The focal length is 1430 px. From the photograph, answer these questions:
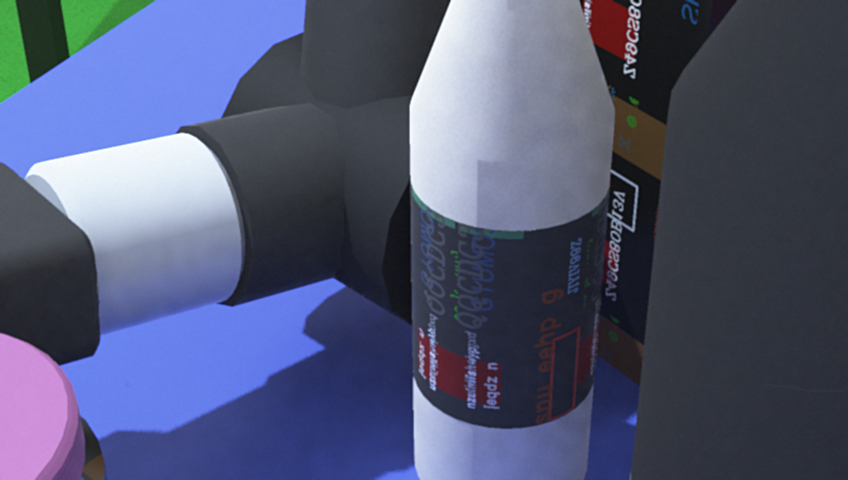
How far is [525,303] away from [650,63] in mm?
95

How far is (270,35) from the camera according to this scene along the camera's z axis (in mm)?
769

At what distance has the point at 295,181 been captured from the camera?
18.29 inches

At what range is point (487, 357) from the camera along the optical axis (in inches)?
17.11

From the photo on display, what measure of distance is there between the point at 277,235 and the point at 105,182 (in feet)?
0.19

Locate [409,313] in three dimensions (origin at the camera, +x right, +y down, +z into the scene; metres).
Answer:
(-0.005, 0.025, 0.489)

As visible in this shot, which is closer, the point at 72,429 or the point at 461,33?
the point at 72,429

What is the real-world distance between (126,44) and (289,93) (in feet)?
0.95

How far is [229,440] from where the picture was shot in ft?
1.66

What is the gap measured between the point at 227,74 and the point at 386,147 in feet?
0.93

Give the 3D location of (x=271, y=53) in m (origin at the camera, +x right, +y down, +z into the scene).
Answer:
(-0.055, -0.067, 0.513)

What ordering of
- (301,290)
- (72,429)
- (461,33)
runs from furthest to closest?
1. (301,290)
2. (461,33)
3. (72,429)

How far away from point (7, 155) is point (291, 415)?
0.769 feet

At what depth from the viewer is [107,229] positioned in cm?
43.0

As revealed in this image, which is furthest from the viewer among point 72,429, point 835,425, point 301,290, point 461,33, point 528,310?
point 301,290

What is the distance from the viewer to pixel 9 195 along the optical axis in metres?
0.44

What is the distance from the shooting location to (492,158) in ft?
1.30

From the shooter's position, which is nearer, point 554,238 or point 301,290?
point 554,238

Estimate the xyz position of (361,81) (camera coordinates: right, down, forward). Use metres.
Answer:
(-0.021, -0.053, 0.482)

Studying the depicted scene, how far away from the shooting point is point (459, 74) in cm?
39.5

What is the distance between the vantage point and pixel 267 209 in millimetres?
457

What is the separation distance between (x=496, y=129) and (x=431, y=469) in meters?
0.14

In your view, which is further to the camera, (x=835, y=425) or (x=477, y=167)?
(x=477, y=167)
